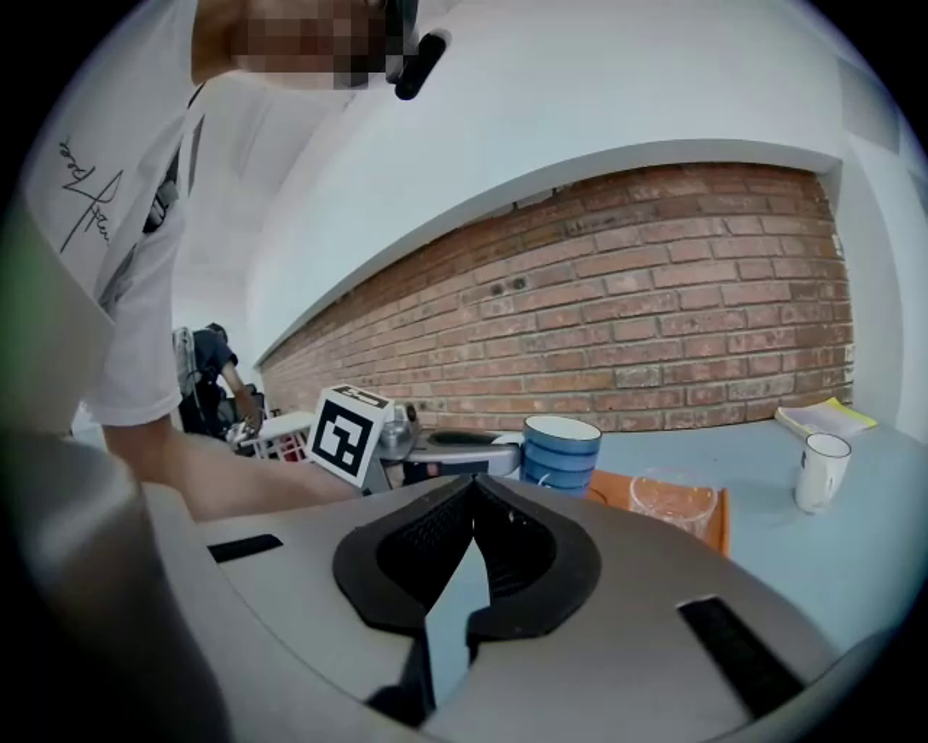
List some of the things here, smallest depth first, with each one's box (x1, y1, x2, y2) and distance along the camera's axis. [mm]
- white fiducial marker cube: [309, 385, 394, 488]; 161 mm
- blue striped bowl: [521, 415, 602, 498]; 170 mm

